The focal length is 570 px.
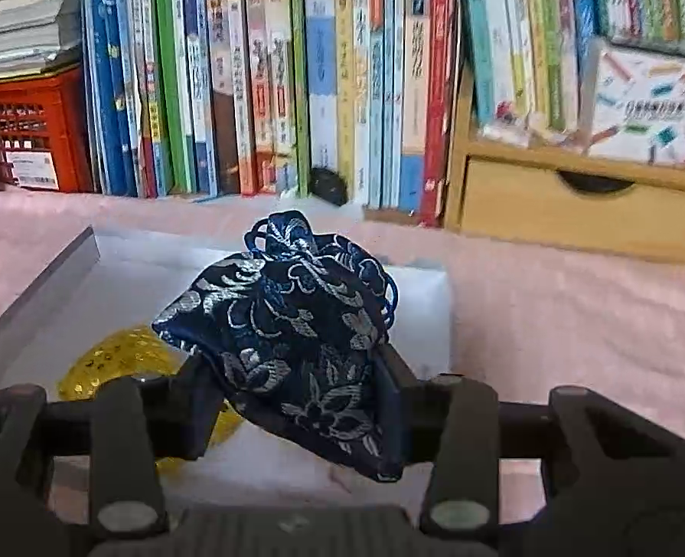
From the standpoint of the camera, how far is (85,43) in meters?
0.476

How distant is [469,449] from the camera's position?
7.6cm

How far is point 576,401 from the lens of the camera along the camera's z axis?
0.087 metres

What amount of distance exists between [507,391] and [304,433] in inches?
10.21

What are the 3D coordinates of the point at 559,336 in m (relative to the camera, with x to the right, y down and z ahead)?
(0.160, 0.045, 0.400)

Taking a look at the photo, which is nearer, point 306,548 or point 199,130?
point 306,548

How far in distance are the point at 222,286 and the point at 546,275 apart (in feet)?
1.253

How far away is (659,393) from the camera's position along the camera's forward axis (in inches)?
13.70

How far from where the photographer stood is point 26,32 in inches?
17.57

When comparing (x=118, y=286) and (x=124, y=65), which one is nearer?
(x=118, y=286)

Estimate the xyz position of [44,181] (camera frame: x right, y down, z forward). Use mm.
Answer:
(-320, -99, 550)

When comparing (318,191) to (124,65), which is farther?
(318,191)

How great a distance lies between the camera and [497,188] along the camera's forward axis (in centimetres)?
47.7

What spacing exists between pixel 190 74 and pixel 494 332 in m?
0.362

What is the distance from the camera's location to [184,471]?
0.290m

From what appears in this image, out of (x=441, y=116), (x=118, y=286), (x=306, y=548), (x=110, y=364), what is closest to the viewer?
(x=306, y=548)

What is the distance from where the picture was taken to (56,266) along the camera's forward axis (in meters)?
0.403

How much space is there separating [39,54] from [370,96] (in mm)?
317

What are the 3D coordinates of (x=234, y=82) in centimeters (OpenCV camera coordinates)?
(-10.0, -18.3, 50.7)

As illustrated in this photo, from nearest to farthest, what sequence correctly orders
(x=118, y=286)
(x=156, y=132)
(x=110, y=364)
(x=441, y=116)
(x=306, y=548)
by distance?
(x=306, y=548), (x=110, y=364), (x=118, y=286), (x=441, y=116), (x=156, y=132)

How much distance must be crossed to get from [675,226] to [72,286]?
525 millimetres

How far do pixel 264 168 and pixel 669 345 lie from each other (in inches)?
16.14

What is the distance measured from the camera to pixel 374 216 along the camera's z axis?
0.547 m
